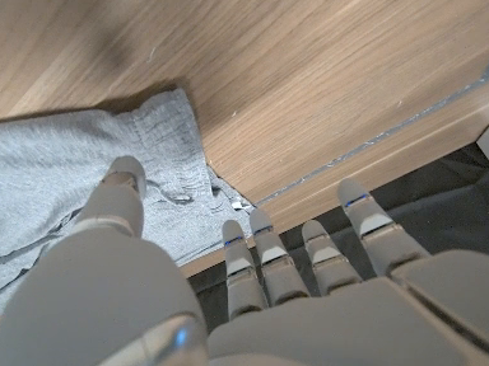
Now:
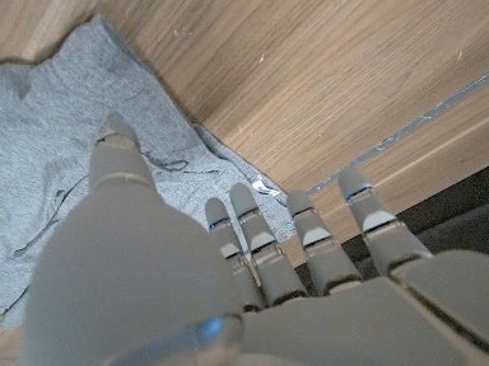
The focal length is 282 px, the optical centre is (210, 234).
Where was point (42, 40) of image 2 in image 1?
[23, 110]
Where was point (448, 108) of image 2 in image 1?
[388, 136]
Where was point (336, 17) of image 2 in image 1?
[301, 83]
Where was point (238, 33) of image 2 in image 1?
[214, 97]
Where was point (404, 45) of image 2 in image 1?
[356, 98]
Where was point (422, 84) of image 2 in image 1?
[368, 122]
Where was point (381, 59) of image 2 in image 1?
[336, 108]
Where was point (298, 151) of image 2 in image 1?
[261, 172]
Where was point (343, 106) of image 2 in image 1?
[302, 140]
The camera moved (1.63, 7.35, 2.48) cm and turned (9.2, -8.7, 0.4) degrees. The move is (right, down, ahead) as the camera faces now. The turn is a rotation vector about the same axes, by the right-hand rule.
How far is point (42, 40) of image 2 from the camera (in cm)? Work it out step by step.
Same point in image 1: (23, 110)
Lens distortion: small, but non-square pixels can throw off triangulation
Depth by eye ~ 17.9 cm
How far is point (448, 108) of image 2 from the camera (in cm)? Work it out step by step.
Same point in image 1: (388, 136)
Lens distortion: small, but non-square pixels can throw off triangulation
Depth by eye ~ 34.1 cm
